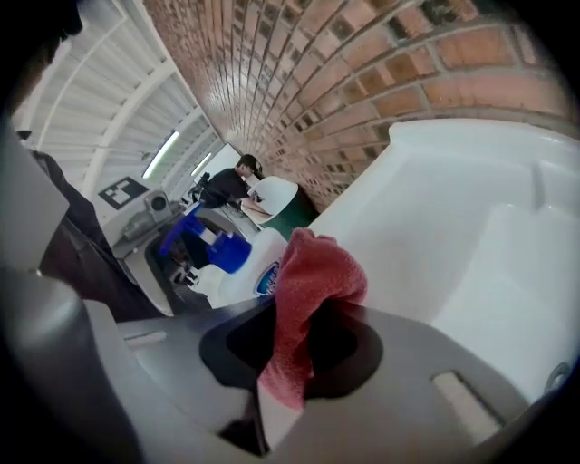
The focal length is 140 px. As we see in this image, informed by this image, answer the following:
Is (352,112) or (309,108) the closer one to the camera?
(352,112)

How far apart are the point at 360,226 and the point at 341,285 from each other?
14.2cm

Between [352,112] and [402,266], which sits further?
[352,112]

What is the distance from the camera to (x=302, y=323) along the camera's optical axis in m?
0.071

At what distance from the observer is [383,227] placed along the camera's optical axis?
0.163 m

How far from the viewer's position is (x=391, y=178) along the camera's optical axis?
0.192m

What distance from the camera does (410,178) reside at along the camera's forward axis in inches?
6.43

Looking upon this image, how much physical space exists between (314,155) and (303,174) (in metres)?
0.360

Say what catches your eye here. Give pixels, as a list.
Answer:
- cloth (313, 280)

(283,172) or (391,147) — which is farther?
(283,172)

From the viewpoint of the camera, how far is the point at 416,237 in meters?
0.125

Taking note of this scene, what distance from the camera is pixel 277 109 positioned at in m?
0.511

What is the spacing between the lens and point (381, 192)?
192 millimetres

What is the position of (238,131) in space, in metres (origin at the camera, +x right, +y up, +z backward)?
(-0.631, 1.141, -1.377)

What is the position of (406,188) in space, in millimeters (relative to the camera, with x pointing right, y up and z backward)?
(170, 59, -164)

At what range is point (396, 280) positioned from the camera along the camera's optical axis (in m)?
0.118

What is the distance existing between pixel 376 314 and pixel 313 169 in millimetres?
833

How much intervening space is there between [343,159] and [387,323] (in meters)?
0.567
